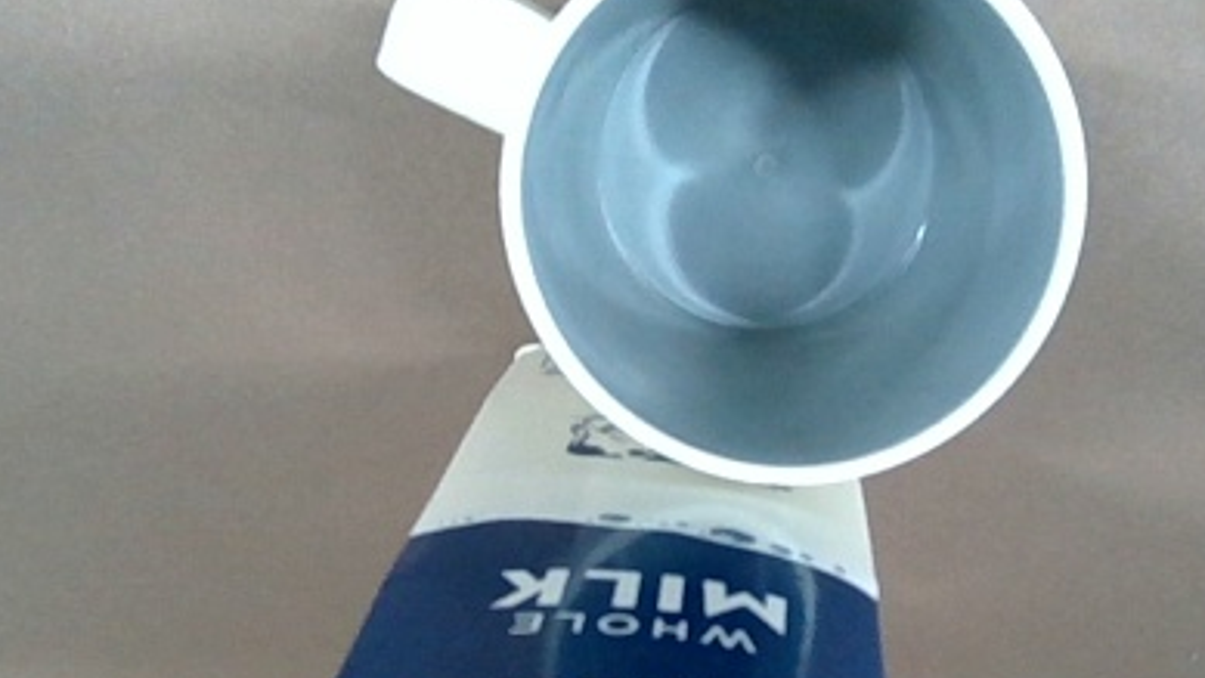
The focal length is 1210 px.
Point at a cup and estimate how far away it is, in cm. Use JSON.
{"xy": [797, 181], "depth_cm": 25.1}
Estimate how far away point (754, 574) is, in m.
0.147
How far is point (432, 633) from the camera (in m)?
0.134
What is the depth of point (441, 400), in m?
0.274
